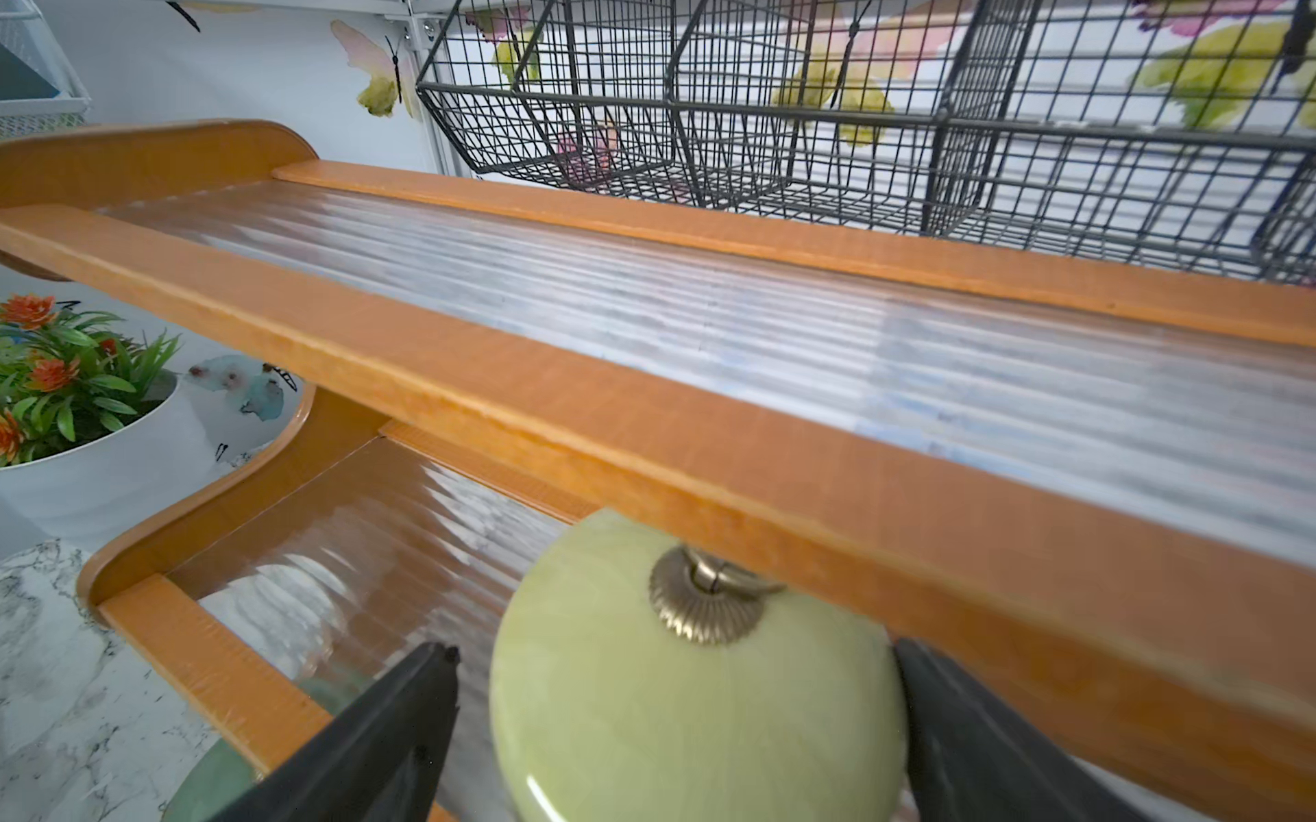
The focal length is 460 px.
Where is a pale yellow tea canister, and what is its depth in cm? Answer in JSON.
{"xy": [684, 712], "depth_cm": 7.2}
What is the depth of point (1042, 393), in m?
0.077
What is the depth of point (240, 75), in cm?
45.3
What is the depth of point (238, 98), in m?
0.458
